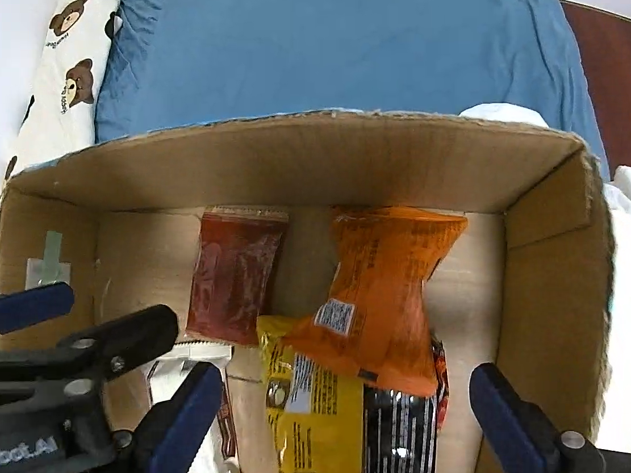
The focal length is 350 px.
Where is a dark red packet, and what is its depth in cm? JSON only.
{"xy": [236, 278], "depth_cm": 22.3}
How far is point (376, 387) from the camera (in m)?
0.164
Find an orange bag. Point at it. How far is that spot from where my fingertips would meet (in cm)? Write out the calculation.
Where the fingertips would meet: pixel (346, 365), depth ~ 12.9 cm
Orange bag: pixel (380, 294), depth ~ 16.4 cm
Ahead = object depth - fingertip depth = 16.4 - 12.9 = 3.5 cm
Right of the fingertips ~ 1.6 cm
Down from the fingertips ~ -2.5 cm
Total distance = sqrt(ahead**2 + right**2 + down**2) = sqrt(3.5**2 + 1.6**2 + (-2.5)**2) = 4.6 cm
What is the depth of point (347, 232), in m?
0.194
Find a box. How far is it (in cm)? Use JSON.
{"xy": [546, 202], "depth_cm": 13.7}
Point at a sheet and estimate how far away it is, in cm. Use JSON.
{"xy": [335, 16], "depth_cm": 63.9}
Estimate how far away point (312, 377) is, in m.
0.180
